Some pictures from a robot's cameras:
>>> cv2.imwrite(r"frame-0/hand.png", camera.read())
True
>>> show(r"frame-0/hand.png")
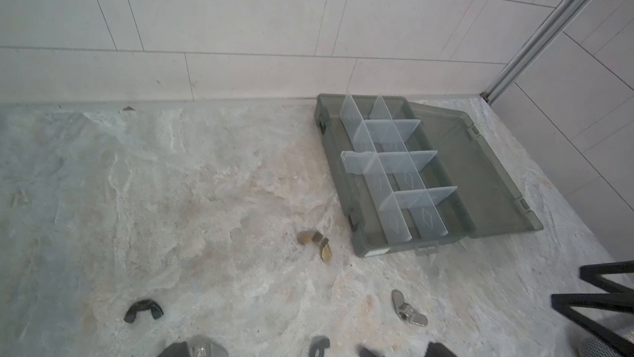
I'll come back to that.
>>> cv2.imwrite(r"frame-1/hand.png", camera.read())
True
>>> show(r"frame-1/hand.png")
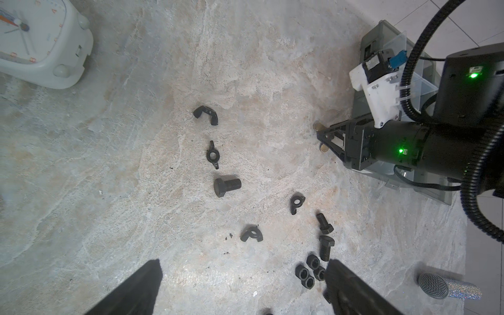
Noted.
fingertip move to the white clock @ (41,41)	20.5 cm to the left / 11.7 cm up / 15.8 cm forward
